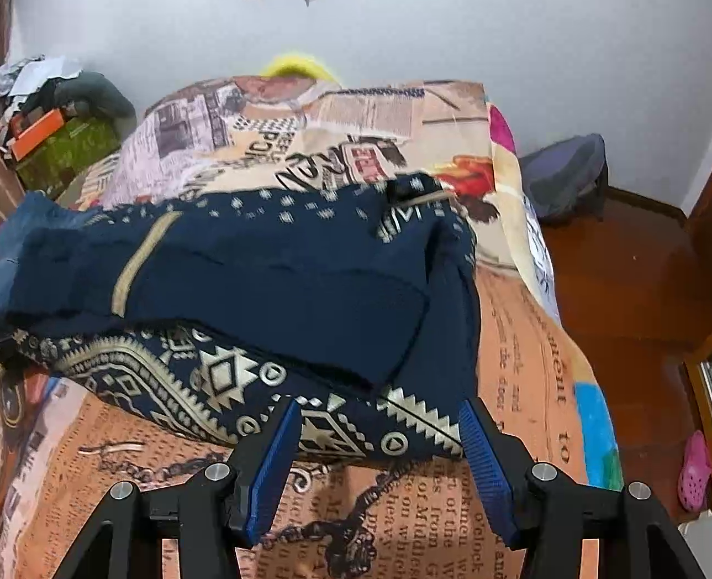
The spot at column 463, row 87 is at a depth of 591 millimetres.
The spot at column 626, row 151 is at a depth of 1161 millimetres.
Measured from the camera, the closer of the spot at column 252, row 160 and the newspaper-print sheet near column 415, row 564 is the newspaper-print sheet near column 415, row 564.
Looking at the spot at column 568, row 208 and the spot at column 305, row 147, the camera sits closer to the spot at column 305, row 147.
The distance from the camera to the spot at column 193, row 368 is 168 millimetres.
